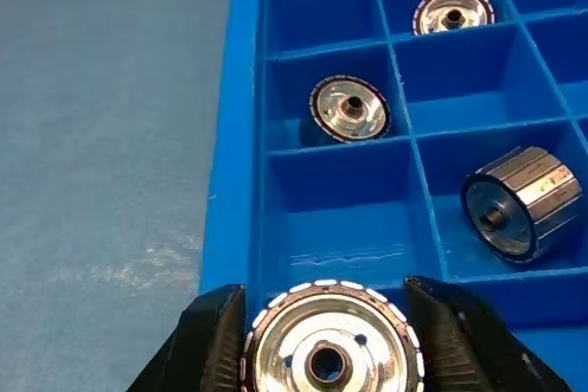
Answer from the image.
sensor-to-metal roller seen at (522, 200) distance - 5.1 inches
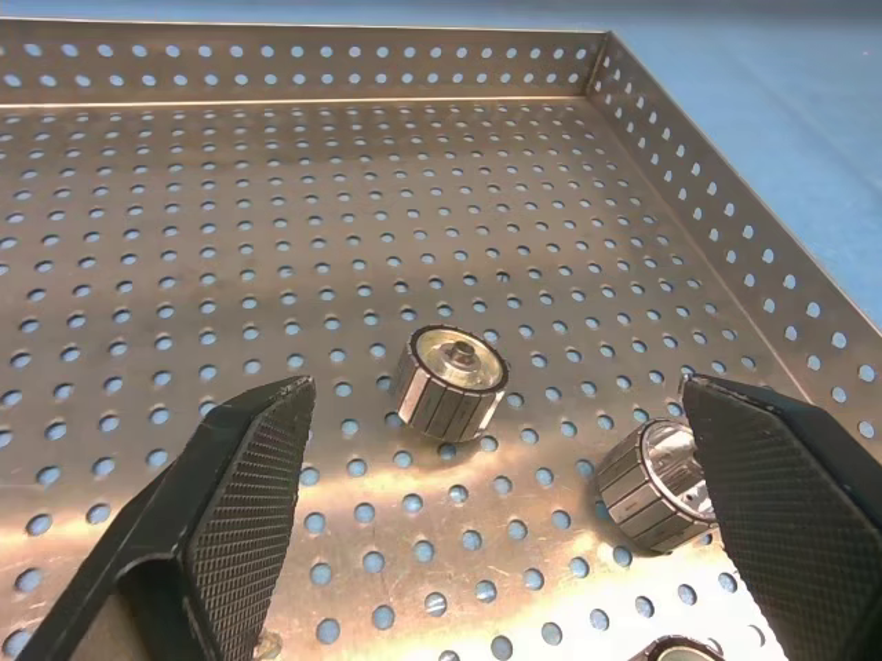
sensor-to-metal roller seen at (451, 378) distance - 7.0 inches
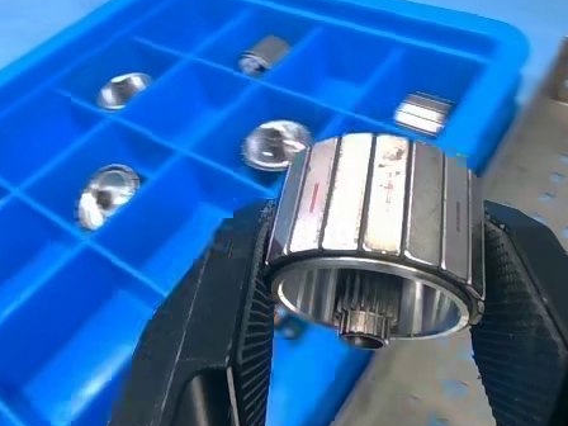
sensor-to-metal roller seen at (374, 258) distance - 2.7 inches
